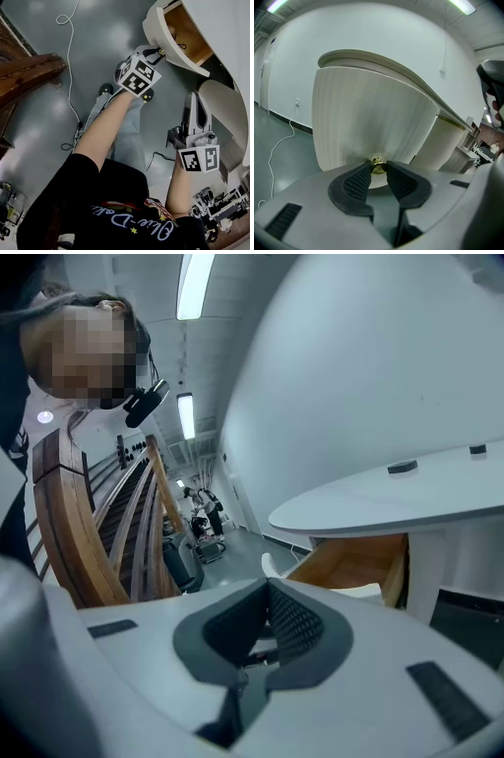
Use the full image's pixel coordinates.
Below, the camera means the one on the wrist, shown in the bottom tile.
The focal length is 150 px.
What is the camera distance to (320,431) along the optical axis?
2.758 ft

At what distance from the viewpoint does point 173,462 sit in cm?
389.8

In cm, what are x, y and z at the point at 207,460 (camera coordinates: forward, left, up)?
(429.4, 134.4, 135.0)

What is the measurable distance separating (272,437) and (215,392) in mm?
1645

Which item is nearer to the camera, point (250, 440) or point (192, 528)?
point (250, 440)

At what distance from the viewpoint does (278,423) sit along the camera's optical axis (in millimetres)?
1202

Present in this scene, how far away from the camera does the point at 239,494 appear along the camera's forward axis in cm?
320.1

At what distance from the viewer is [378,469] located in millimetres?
477

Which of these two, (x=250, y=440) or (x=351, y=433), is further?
(x=250, y=440)

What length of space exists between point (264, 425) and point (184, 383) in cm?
144.6

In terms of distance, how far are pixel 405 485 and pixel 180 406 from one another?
239.4 cm

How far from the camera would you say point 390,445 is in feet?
1.588

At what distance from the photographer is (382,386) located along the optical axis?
39.5 centimetres

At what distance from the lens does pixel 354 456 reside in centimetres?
69.3

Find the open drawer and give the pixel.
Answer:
(354, 562)

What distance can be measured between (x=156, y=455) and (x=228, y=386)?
155.5 centimetres

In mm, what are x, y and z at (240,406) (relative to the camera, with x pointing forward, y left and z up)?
(1701, 168, 1270)

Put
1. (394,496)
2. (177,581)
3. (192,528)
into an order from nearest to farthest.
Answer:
(394,496) → (177,581) → (192,528)
